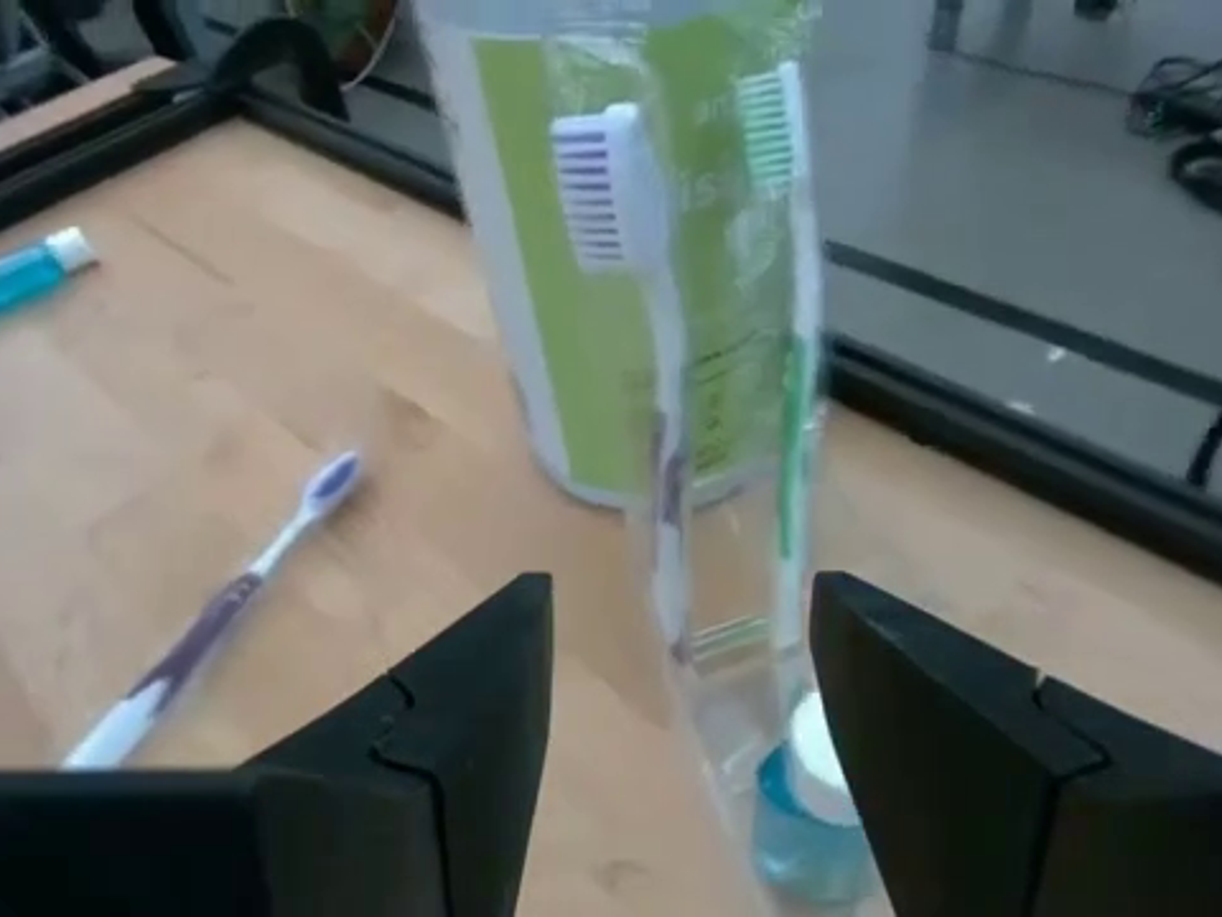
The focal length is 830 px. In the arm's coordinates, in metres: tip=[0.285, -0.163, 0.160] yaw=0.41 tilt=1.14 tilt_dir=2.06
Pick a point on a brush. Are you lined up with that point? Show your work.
Brush: pixel (136, 711)
Going straight down, the gripper lands: below the picture
Gap right in the picture ≈ -0.197 m
Gap up in the picture ≈ 0.073 m
Picture right, in the arm's axes = (cos(yaw), sin(yaw)) = (cos(0.41), sin(0.41)) = (0.917, 0.399)
Picture up, in the arm's axes = (-sin(yaw), cos(yaw)) = (-0.399, 0.917)
Move = gap right · picture right + gap up · picture up = -0.197 · (0.917, 0.399) + 0.073 · (-0.399, 0.917) = (-0.210, -0.012) m
Goal = tip + move = (0.285, -0.163) + (-0.210, -0.012) = (0.075, -0.175) m
Length of the move = √((-0.210)² + (-0.012)²) = 0.210 m
Lined up (within 0.02 m)? 0.210 ≥ 0.02, so no
